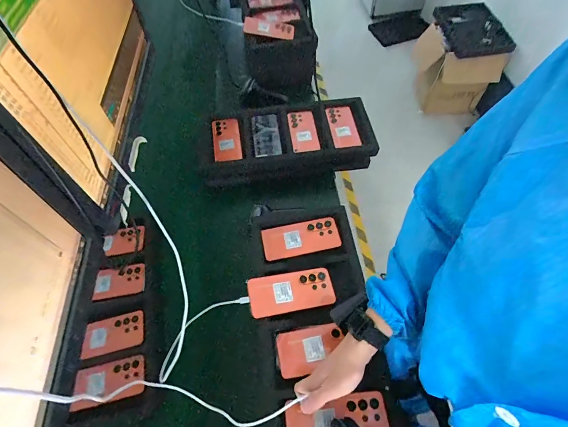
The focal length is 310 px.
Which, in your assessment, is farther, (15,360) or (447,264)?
(447,264)

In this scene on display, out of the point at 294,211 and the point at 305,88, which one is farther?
the point at 305,88

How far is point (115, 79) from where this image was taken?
40.7 cm

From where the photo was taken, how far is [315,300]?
2.078 ft

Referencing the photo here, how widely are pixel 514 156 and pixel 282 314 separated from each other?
1.579ft

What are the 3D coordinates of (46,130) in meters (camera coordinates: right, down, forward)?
(-0.205, -0.072, 0.265)

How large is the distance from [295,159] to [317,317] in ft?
1.514

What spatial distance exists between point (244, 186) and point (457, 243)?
2.099ft

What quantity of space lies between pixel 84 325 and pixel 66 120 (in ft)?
2.046

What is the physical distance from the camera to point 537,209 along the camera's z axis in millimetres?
226

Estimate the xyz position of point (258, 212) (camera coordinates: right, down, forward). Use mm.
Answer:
(-66, -2, 808)

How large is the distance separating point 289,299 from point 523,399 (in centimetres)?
42.0

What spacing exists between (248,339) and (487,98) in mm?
1817

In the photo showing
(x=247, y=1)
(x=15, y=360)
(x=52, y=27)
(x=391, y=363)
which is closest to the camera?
(x=15, y=360)

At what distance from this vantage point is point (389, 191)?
242.7 centimetres

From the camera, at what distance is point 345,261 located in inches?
27.46

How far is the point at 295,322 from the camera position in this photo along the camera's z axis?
0.611 meters

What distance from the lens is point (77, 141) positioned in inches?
12.04

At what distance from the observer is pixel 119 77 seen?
1.378 feet

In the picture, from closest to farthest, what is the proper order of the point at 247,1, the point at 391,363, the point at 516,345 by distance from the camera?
the point at 516,345, the point at 391,363, the point at 247,1

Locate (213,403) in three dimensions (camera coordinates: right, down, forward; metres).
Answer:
(-0.119, 0.320, 0.519)

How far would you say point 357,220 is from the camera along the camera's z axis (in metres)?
1.785

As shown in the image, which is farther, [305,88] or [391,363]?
[305,88]
